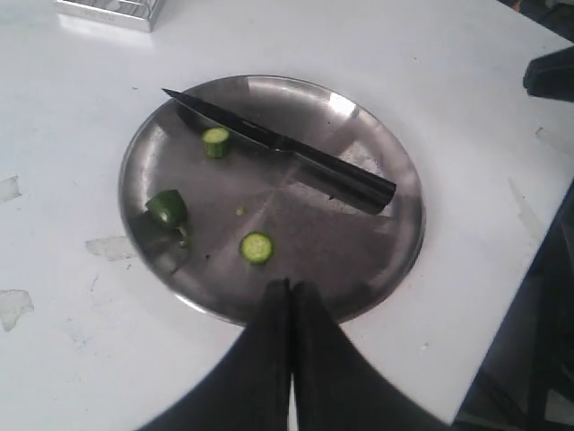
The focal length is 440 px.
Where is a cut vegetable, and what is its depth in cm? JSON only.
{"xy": [256, 247], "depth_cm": 34.5}
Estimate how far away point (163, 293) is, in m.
0.327
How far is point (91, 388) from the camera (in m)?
0.284
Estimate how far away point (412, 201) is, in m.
0.406
